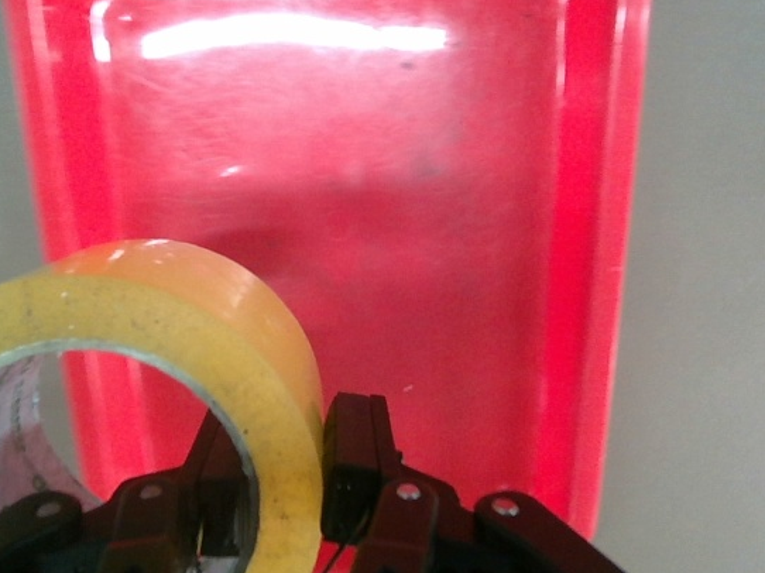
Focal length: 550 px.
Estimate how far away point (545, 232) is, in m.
0.275
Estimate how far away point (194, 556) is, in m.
0.106
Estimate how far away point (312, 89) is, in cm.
25.6
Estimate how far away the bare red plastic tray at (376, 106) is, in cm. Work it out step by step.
Physical size ≈ 26.4 cm
Opposite edges: (33, 168), (626, 225)
Apparent size = sqrt((626 - 33)^2 + (225 - 168)^2) = 596 px
Distance from the camera = focal length * physical size / apparent size = 550 * 26.4 / 596 = 24.4 cm
